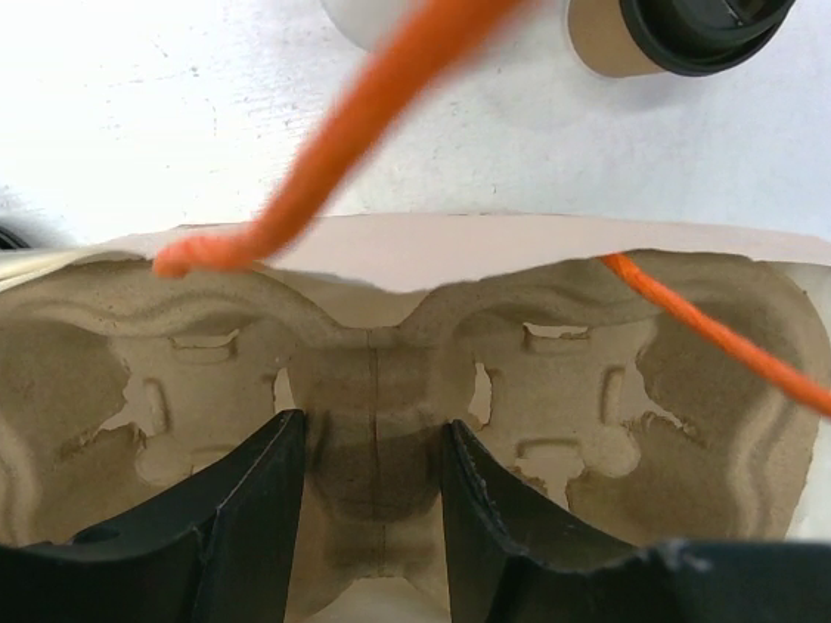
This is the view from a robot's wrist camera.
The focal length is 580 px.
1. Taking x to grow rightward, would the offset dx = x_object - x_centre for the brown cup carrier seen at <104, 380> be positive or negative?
negative
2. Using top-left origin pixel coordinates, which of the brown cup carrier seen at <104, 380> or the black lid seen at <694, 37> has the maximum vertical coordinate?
the brown cup carrier
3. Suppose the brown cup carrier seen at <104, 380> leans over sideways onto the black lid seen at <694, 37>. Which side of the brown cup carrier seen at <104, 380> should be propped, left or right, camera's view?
right
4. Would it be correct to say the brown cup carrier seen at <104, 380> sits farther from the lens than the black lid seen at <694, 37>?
no
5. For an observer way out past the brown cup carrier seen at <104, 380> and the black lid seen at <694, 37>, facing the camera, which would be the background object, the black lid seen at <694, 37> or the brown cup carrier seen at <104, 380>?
the brown cup carrier
